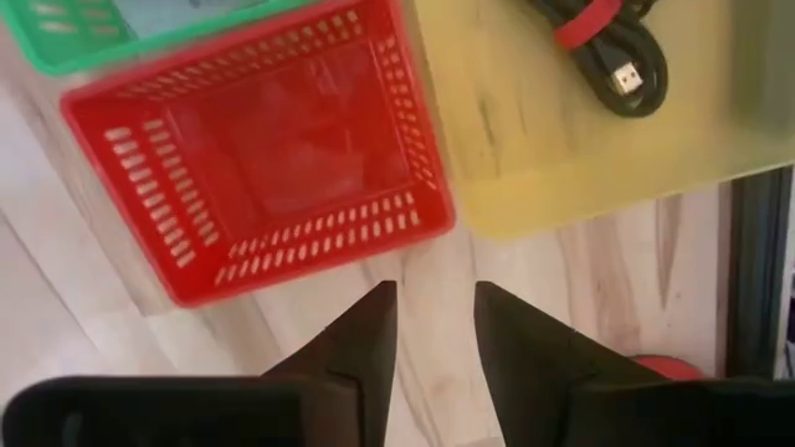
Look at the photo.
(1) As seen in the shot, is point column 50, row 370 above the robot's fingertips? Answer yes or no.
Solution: no
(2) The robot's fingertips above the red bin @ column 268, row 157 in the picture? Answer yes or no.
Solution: no
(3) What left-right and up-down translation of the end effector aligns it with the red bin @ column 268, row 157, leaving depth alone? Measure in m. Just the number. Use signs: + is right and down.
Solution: -0.088, -0.011
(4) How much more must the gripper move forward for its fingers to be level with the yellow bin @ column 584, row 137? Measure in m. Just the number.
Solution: 0.151
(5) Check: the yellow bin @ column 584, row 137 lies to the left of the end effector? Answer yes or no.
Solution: no
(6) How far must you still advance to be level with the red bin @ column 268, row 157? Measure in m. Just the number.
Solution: 0.141
